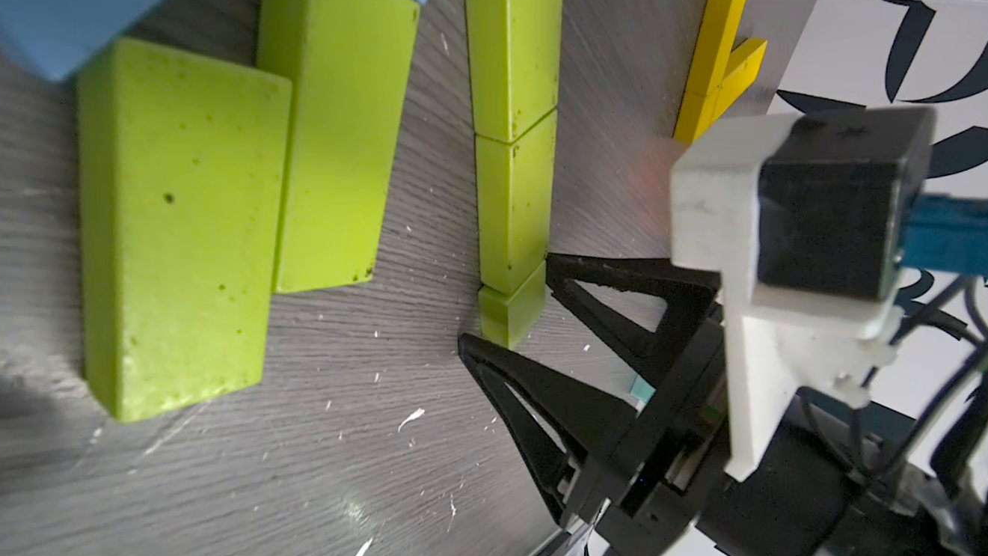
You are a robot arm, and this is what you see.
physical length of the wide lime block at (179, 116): 0.060 metres
